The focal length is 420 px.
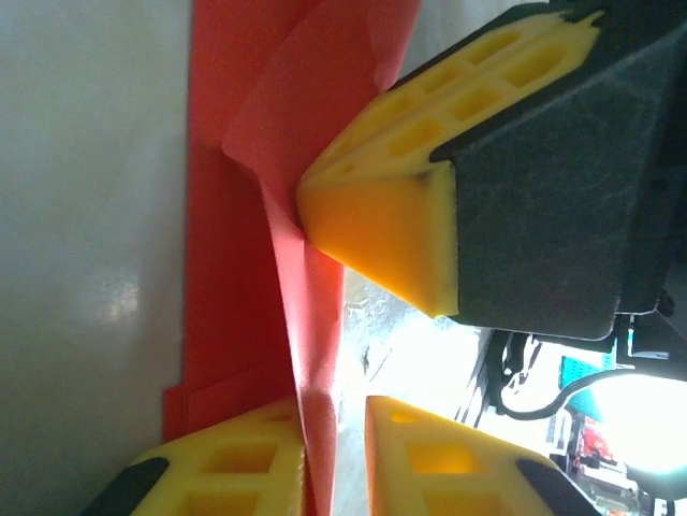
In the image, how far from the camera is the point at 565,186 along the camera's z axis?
0.07 metres

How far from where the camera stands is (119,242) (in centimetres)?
6.4

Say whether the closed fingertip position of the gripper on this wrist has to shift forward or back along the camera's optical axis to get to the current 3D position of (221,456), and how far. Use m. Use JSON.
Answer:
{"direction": "back", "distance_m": 0.023}

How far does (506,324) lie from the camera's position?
8.5 centimetres

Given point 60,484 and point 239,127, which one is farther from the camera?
point 239,127

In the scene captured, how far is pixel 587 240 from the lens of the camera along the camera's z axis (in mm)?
73

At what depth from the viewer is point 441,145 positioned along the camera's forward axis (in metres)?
0.07

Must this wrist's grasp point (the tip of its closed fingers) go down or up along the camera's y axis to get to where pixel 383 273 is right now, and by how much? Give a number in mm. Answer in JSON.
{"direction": "up", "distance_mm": 32}

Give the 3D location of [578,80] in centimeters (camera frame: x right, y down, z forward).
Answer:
(3.5, -2.6, 6.0)

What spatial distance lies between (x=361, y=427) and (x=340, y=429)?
0.01 m

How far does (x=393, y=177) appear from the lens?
0.238ft

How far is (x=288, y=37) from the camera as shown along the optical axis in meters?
0.09

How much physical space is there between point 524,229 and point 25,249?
7.4cm

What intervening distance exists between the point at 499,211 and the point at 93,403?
7.1 centimetres

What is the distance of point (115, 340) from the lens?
0.07 m

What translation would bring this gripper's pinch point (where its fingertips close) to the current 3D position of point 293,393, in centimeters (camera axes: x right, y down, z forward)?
(-1.1, -0.4, 0.4)

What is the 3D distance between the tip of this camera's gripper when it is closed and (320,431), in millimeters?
9

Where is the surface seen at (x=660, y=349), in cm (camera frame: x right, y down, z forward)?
(21.7, 5.9, 27.9)

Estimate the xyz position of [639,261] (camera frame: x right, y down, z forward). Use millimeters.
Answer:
(60, 0, 83)

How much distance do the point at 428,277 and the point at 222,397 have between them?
0.05 meters

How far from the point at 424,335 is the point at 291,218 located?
4.11 inches

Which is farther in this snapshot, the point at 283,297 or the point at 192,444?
the point at 283,297

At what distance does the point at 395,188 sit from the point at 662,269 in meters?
0.06

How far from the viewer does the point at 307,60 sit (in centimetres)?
9.4

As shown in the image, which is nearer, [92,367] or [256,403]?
[92,367]
